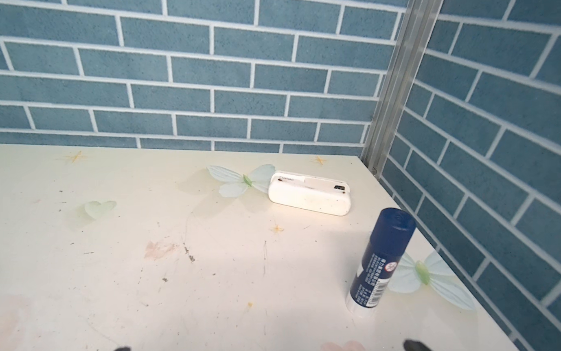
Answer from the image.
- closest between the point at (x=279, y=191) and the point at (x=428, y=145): the point at (x=279, y=191)
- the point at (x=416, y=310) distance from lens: 25.7 centimetres
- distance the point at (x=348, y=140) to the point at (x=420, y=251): 25.6 centimetres
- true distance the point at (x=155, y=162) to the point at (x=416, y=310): 37.6 centimetres
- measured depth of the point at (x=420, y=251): 32.9 centimetres
